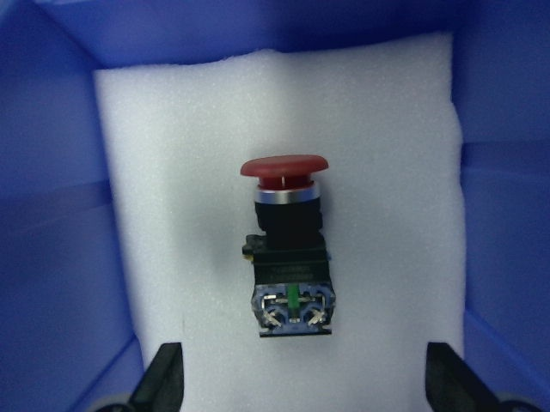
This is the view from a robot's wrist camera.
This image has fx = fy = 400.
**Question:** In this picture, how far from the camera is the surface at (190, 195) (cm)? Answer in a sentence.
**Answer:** It's roughly 19.8 cm from the lens.

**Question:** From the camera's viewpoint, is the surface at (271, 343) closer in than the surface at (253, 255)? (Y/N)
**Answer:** N

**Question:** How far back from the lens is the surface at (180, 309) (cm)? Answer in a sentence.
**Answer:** It's roughly 20.7 cm from the lens.

